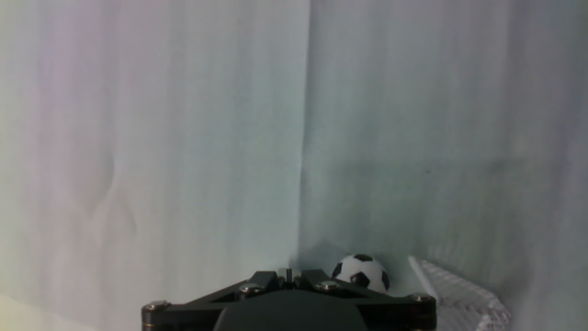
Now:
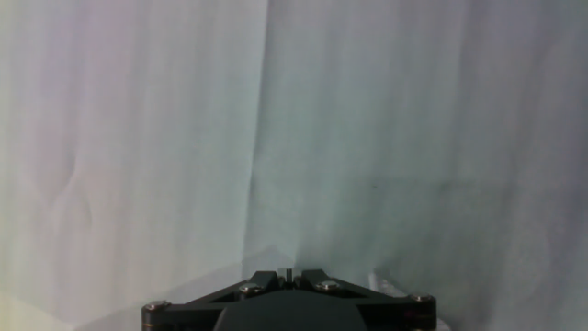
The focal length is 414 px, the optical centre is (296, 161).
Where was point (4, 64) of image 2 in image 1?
[28, 69]
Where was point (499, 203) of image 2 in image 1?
[552, 180]
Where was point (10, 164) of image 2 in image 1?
[42, 174]
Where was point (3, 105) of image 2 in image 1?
[30, 112]
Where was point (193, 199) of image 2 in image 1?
[241, 197]
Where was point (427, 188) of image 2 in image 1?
[481, 169]
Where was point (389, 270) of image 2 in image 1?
[445, 255]
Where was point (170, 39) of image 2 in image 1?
[208, 32]
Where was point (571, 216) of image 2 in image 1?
out of view
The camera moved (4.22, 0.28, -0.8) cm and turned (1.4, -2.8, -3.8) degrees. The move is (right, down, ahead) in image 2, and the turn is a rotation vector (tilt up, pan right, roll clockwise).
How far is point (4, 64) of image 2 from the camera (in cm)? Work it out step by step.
In image 1: (28, 69)
Lens distortion: small
With the camera's turn undone = (28, 69) rotated by (-1.4, 2.8, 3.8) degrees = (63, 66)
Shift in x = 63 − 4 = 59 px
Pixels from centre = 63 − 296 = -233 px
Depth = (focal length × move right − pixels from centre × move ahead) ÷ shift = (414 × 4.22 − (-233) × (-0.8)) ÷ 59 = (1747.08 − 186.4) ÷ 59 = 1560.68 ÷ 59 = 26.5 cm
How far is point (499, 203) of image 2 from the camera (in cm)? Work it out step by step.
In image 1: (552, 180)
Lens distortion: small
With the camera's turn undone = (552, 180) rotated by (-1.4, 2.8, 3.8) degrees = (579, 209)
Shift in x = 579 − 499 = 80 px
Pixels from centre = 579 − 296 = 283 px
Depth = (focal length × move right − pixels from centre × move ahead) ÷ shift = (414 × 4.22 − 283 × (-0.8)) ÷ 80 = (1747.08 − (-226.4)) ÷ 80 = 1973.48 ÷ 80 = 24.7 cm
